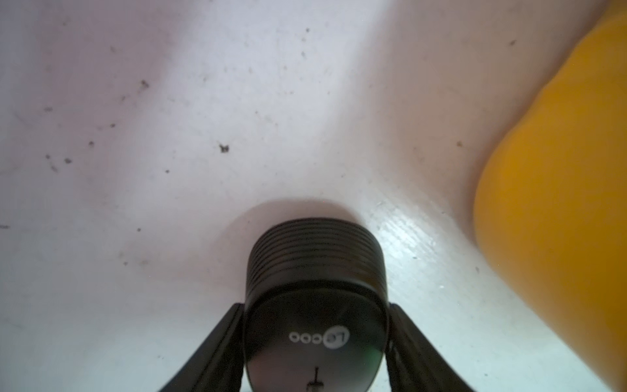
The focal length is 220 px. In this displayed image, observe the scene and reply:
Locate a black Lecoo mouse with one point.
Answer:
(315, 258)

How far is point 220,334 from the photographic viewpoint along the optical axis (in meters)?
0.072

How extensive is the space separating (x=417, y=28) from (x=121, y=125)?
0.114 m

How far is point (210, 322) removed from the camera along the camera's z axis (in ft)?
0.373

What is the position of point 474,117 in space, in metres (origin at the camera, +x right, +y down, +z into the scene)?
(0.060, -0.026, 0.082)

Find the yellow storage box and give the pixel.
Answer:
(559, 170)

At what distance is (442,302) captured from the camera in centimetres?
10.9

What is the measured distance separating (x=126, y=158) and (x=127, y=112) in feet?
0.056

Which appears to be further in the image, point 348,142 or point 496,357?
point 496,357

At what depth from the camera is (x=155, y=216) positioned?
96 millimetres

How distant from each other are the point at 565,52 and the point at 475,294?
98 millimetres

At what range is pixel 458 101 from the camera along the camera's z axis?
0.081 metres

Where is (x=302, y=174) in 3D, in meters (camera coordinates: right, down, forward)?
(-0.005, -0.007, 0.090)

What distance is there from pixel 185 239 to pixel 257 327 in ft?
0.169

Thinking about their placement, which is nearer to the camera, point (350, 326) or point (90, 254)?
point (350, 326)

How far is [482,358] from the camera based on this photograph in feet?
0.392

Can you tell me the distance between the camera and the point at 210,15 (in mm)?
74

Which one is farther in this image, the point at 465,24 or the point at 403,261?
the point at 403,261

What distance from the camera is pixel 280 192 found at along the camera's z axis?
0.092 meters
